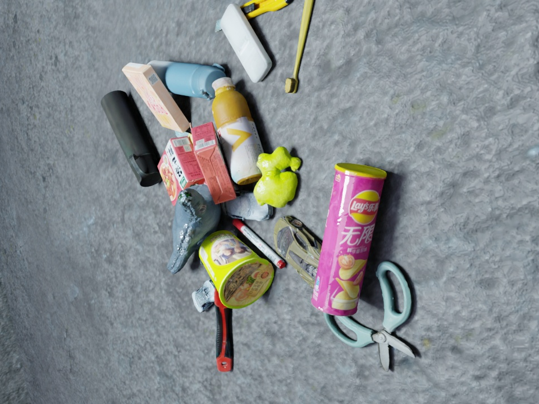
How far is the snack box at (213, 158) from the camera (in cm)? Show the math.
Edges: (199, 125), (225, 202)
Actual span across the view: about 14.7 cm
Span in the image = sqrt((225 - 199)^2 + (202 - 125)^2) = 81 px
Focal length: about 520 px
Distance from the camera = focal length * actual span / span in the image = 520 * 14.7 / 81 = 94.4 cm
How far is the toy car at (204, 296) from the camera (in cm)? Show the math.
Edges: (205, 281), (205, 311)
Actual span across the view: about 6.5 cm
Span in the image = 311 - 281 = 30 px
Distance from the camera = focal length * actual span / span in the image = 520 * 6.5 / 30 = 112.7 cm
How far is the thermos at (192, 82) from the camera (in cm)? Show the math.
Edges: (154, 71), (226, 75)
Actual span across the view: about 14.2 cm
Span in the image = sqrt((226 - 154)^2 + (75 - 71)^2) = 72 px
Distance from the camera = focal length * actual span / span in the image = 520 * 14.2 / 72 = 102.6 cm
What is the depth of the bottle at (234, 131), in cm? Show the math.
Edges: (220, 78), (253, 183)
Actual span across the view: about 19.4 cm
Span in the image = sqrt((253 - 220)^2 + (183 - 78)^2) = 110 px
Distance from the camera = focal length * actual span / span in the image = 520 * 19.4 / 110 = 91.7 cm
